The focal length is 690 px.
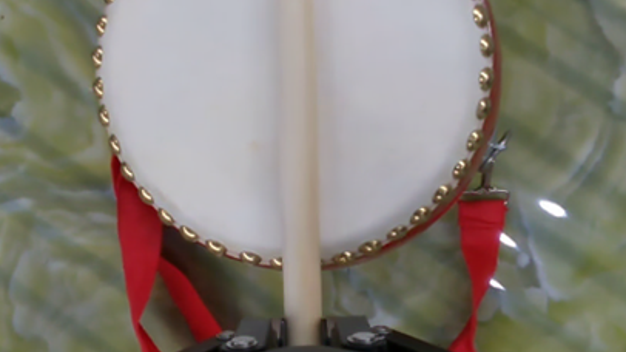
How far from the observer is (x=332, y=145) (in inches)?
10.96

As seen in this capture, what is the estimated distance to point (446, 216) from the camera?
0.39 meters

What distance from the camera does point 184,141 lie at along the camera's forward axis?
0.933 ft

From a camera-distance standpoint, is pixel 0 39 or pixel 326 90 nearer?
pixel 326 90

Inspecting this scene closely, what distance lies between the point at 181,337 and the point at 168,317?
0.045 feet

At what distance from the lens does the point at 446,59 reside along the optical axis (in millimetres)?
273

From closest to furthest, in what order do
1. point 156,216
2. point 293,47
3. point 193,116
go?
point 293,47 < point 193,116 < point 156,216

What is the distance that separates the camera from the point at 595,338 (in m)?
0.39

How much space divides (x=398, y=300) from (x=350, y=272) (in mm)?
31

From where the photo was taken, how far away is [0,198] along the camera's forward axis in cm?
41.0

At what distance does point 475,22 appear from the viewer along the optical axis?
27.2cm

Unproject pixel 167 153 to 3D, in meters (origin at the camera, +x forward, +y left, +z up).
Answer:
(0.286, 0.060, 0.009)

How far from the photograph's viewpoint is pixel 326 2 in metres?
0.27

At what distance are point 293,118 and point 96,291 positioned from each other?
211mm

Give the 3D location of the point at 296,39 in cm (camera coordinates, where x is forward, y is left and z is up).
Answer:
(26.0, 0.6, 5.1)

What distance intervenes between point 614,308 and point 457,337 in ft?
0.28

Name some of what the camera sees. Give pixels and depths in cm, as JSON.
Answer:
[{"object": "drumstick", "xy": [298, 96], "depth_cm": 26.0}]

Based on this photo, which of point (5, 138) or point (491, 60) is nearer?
point (491, 60)
